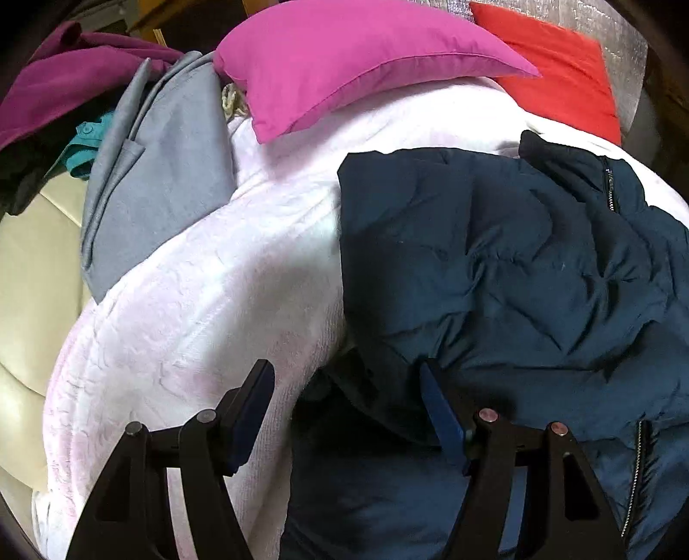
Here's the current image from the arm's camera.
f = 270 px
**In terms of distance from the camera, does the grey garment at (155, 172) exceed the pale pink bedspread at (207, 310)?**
Yes.

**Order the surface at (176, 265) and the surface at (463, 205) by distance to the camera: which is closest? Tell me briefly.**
It looks like the surface at (463, 205) is nearer.

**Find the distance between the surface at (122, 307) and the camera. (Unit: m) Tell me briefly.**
Its depth is about 0.225 m.

